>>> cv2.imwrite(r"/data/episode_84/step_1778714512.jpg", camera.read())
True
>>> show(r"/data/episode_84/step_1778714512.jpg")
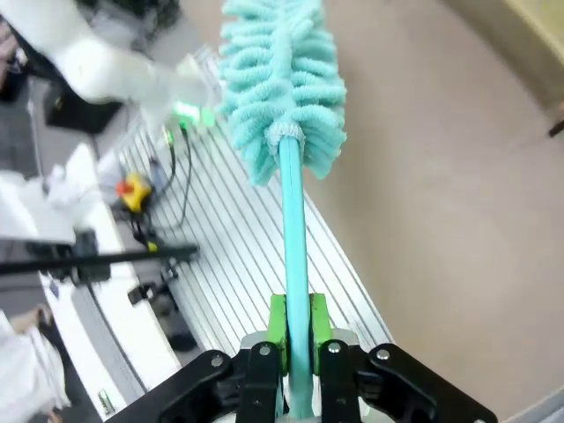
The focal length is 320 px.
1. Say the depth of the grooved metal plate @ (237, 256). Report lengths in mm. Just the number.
742
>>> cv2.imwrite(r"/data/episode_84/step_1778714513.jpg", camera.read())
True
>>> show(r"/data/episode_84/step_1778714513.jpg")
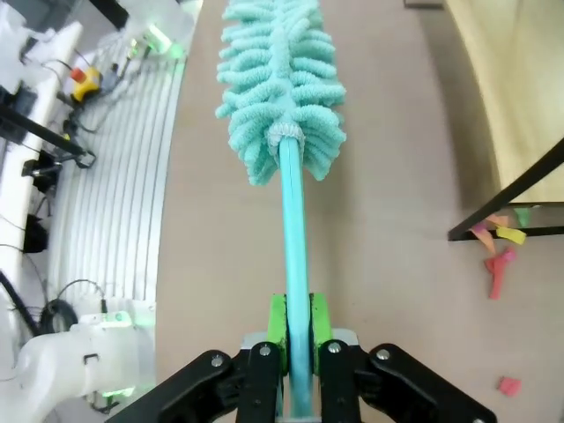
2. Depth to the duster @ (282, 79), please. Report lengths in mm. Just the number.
145
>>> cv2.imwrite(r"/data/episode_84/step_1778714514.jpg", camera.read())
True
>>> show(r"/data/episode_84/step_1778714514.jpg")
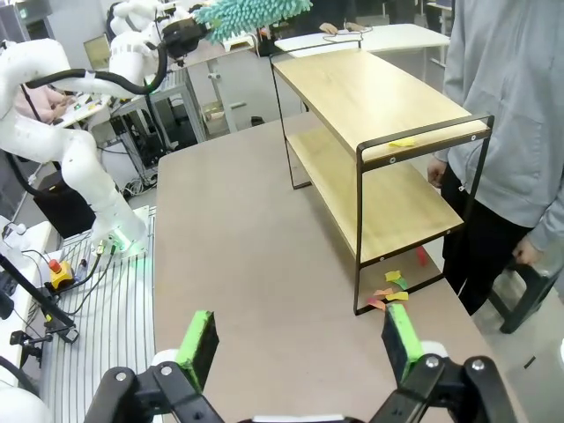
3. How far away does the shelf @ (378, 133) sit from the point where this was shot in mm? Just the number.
361
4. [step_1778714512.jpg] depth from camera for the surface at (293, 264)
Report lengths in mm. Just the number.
131
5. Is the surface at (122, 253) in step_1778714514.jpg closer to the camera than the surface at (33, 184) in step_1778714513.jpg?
no
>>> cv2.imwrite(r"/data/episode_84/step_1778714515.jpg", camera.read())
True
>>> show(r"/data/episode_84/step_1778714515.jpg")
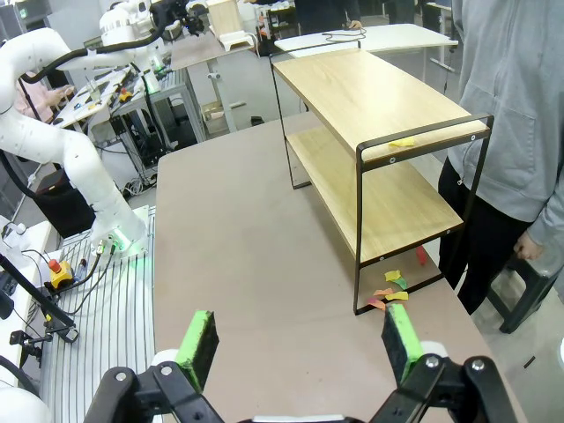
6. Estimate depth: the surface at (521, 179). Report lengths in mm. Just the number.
507
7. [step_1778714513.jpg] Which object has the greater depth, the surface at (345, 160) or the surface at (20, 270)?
surface at (20, 270)
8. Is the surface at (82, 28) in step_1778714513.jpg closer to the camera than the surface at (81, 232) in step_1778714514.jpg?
yes
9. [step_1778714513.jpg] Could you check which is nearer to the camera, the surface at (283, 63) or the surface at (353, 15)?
surface at (283, 63)
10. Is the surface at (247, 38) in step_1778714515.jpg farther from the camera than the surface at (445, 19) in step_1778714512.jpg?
yes
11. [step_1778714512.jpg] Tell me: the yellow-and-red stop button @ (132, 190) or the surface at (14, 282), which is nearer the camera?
yellow-and-red stop button @ (132, 190)
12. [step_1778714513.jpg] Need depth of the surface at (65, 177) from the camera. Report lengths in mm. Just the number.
733
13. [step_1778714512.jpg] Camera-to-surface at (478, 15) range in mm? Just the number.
396
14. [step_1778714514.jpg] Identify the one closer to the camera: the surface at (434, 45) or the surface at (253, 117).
surface at (434, 45)
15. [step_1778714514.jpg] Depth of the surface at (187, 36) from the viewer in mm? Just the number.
634
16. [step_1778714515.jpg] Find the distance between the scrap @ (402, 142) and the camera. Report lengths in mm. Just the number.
339
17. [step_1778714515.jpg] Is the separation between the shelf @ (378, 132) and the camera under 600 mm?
yes
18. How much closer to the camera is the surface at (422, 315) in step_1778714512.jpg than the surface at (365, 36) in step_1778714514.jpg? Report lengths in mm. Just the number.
1416
